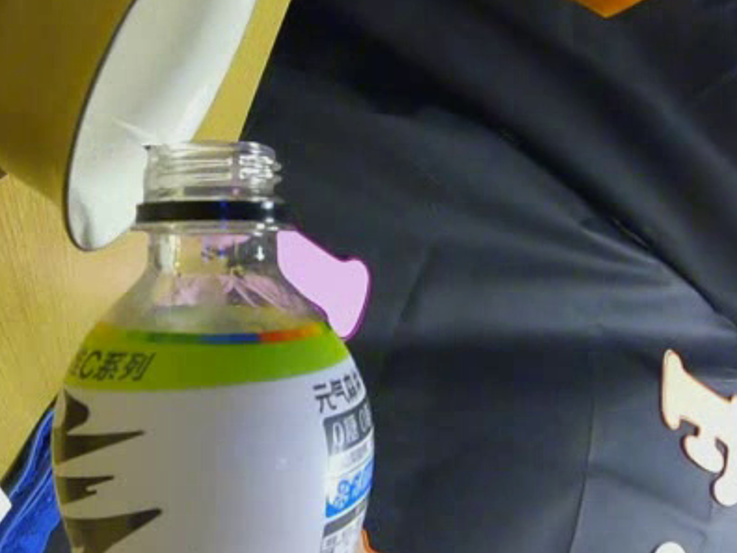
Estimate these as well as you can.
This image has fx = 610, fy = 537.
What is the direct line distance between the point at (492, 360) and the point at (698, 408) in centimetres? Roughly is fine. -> 47 centimetres
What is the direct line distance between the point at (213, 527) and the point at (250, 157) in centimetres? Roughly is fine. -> 7 centimetres
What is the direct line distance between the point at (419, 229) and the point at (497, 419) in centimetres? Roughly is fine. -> 32 centimetres
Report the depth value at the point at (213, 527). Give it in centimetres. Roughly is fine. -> 8 centimetres
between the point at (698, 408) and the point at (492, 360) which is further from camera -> the point at (698, 408)
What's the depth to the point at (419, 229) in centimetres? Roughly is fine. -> 85 centimetres
